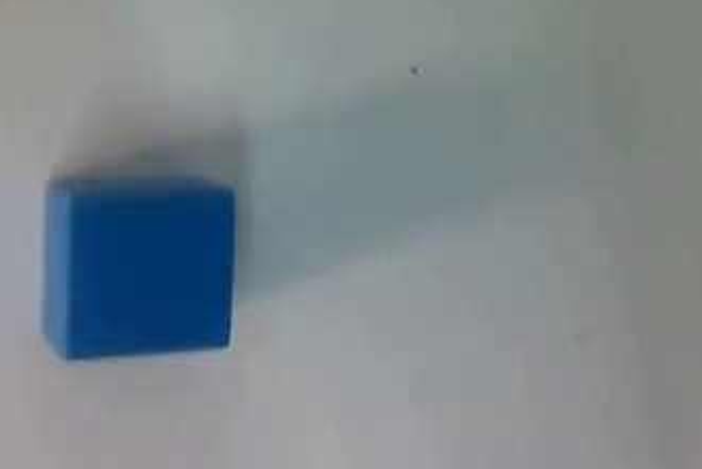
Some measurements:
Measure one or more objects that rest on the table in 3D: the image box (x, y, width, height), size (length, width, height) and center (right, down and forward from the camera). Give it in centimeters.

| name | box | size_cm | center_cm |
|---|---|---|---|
| blue cube | [43, 178, 192, 182] | [3.0, 3.0, 2.8] | [-4.0, 0.4, 25.2] |

